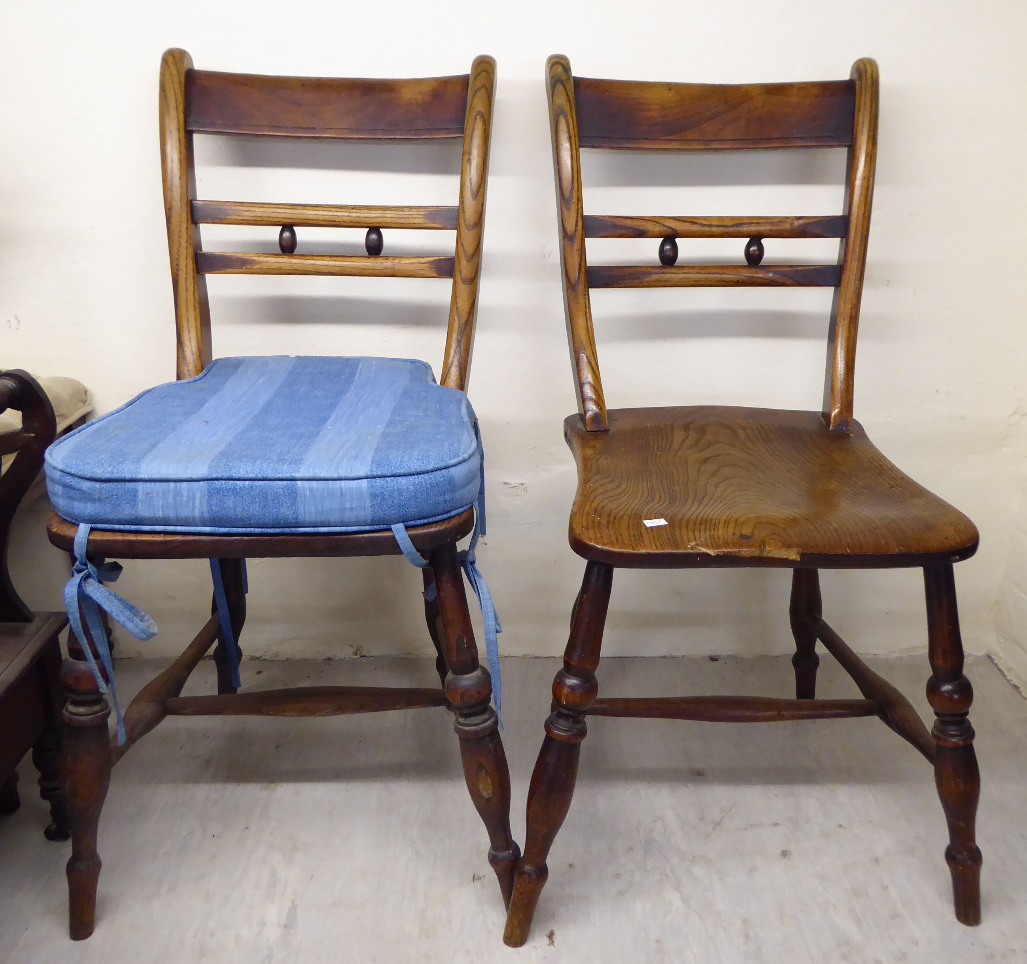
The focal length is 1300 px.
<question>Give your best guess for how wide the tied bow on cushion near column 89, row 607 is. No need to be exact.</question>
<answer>approximately 68mm</answer>
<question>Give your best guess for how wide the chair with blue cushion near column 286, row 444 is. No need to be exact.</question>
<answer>approximately 401mm</answer>
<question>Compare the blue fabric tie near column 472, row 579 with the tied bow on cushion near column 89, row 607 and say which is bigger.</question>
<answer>the blue fabric tie</answer>
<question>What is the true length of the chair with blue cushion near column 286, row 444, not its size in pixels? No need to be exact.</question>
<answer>approximately 869mm</answer>
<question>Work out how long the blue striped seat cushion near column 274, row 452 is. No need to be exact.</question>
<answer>approximately 382mm</answer>
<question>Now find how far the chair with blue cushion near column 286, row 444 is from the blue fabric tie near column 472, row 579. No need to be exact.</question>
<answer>approximately 240mm</answer>
